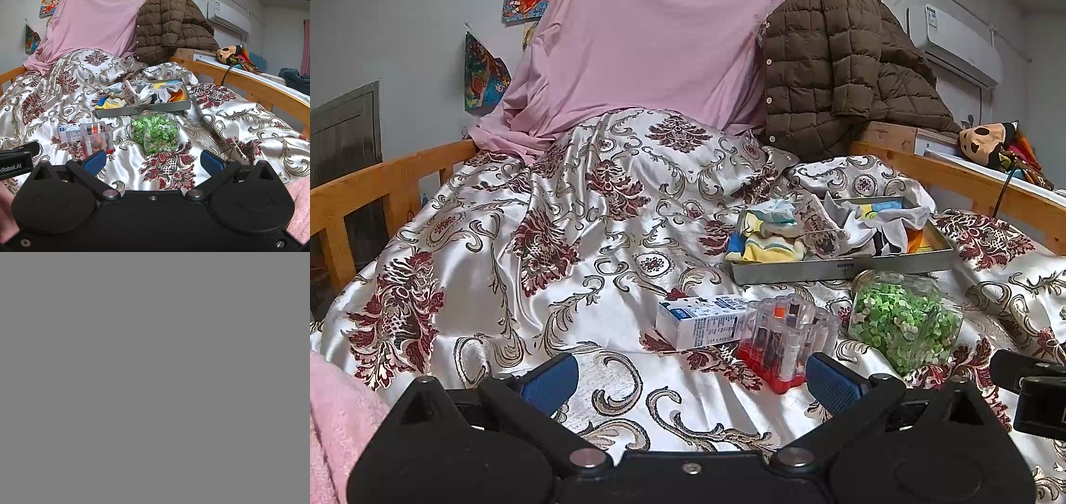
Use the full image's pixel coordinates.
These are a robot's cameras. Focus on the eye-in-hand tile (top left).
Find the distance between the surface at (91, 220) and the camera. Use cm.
about 4 cm

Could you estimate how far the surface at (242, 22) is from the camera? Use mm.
about 1801 mm

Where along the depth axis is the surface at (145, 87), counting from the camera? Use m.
about 0.56 m

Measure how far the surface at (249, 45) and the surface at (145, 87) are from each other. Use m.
about 2.74 m

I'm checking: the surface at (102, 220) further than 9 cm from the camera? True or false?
false

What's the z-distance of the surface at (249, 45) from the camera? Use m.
about 2.06 m

